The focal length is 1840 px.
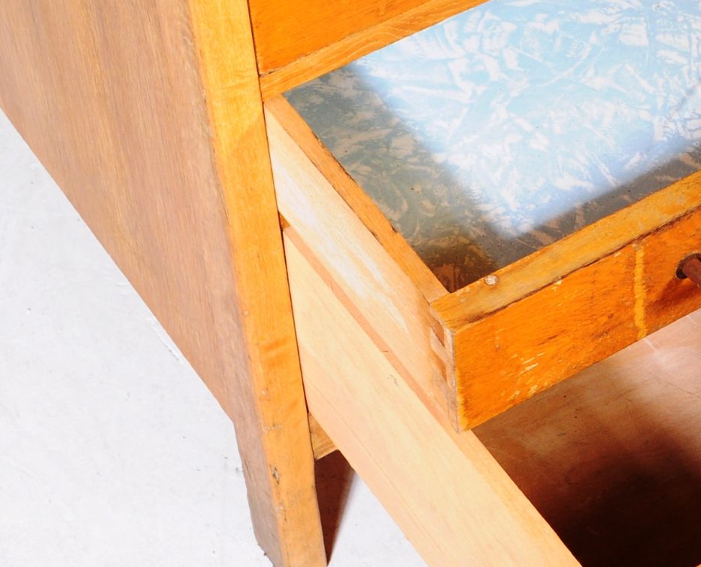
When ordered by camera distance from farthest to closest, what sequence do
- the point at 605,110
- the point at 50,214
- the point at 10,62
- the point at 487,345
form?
the point at 50,214, the point at 10,62, the point at 605,110, the point at 487,345

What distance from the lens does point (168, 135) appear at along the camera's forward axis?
1208mm

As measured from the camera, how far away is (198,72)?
1.09 m

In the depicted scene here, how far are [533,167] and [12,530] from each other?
1.92 ft

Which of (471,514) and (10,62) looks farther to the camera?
(10,62)

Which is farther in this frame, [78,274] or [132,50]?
[78,274]

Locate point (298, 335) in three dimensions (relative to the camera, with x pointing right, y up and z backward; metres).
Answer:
(-0.04, -0.04, -1.30)

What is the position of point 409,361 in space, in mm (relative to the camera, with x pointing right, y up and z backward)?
(35, -47, -1101)

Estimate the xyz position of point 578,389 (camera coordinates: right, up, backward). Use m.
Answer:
(0.18, -0.08, -1.43)

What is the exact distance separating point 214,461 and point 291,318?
1.11ft

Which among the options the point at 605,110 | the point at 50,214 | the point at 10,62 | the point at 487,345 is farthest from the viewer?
the point at 50,214

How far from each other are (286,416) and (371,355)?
0.20m

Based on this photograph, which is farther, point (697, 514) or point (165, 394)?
point (165, 394)

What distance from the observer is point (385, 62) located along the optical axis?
4.32 feet

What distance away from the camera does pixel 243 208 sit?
1.18 meters

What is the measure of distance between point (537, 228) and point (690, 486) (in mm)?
283

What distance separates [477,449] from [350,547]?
43 cm

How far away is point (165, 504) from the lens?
5.14 ft

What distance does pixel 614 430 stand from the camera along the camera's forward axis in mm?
1406

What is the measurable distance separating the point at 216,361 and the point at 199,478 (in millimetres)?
230

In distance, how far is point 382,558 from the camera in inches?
59.7

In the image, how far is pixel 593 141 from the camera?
125 centimetres

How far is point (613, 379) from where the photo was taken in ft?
4.72
